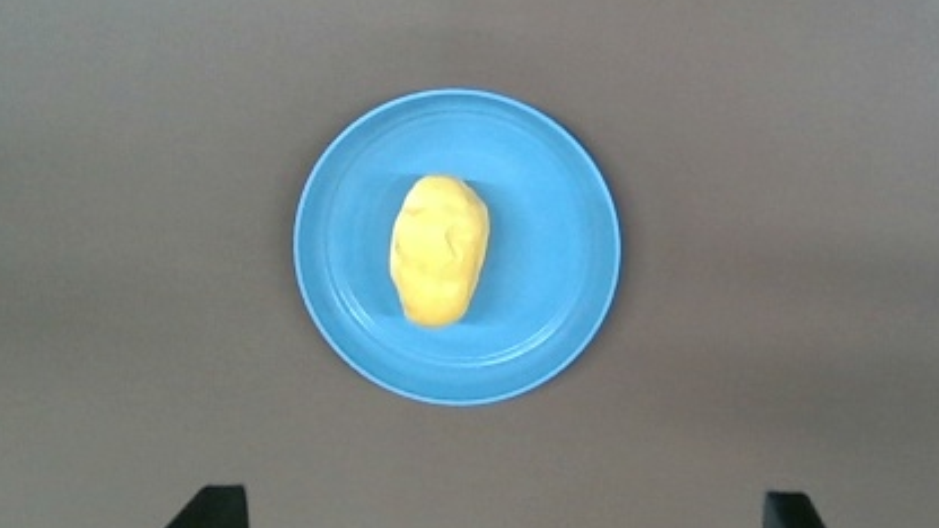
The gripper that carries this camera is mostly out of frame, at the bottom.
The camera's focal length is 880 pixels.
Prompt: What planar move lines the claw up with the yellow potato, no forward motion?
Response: left by 2 in, then up by 0 in

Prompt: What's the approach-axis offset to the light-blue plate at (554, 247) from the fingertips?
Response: 15 in

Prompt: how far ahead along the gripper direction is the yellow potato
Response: 13 in

